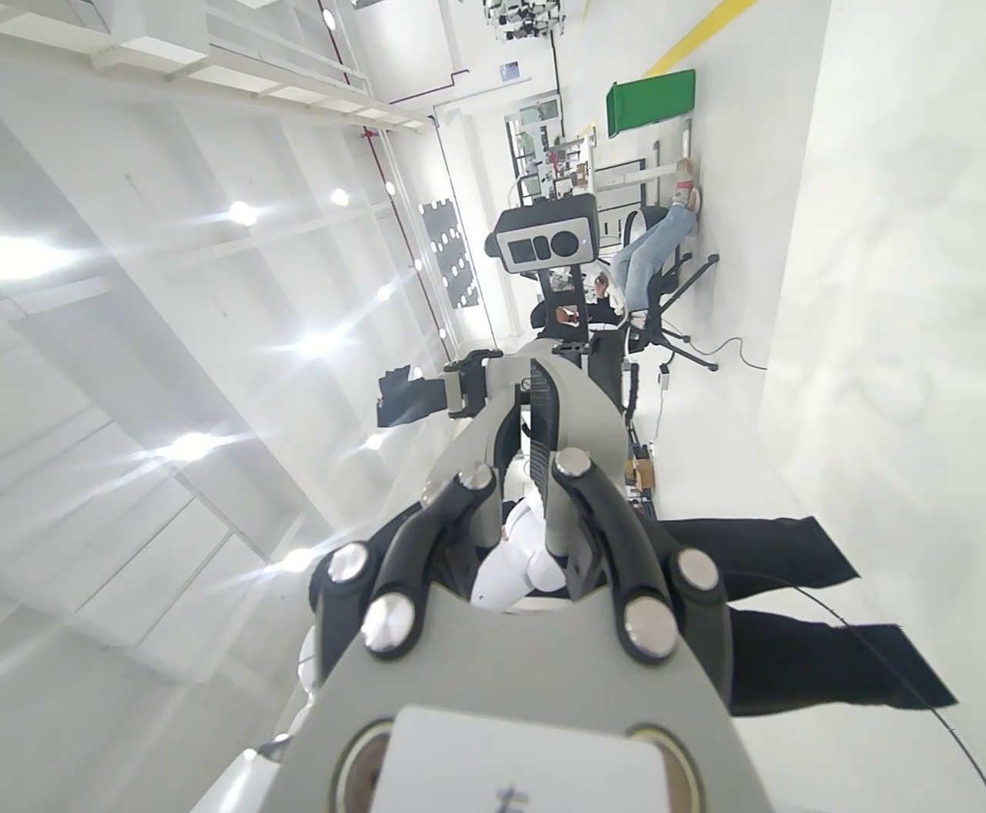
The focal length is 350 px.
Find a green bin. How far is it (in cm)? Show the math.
Pixel: (652, 100)
Edge pixels: (607, 111), (694, 95)
Size in pixels = √((694 - 607)² + (111 - 95)²) = 88 px
Actual size ≈ 49.2 cm
Depth = focal length × actual size / size in pixels = 350 × 49.2 / 88 = 195.7 cm
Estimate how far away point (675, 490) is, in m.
3.289
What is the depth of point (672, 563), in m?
0.070
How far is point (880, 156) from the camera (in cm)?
24.5
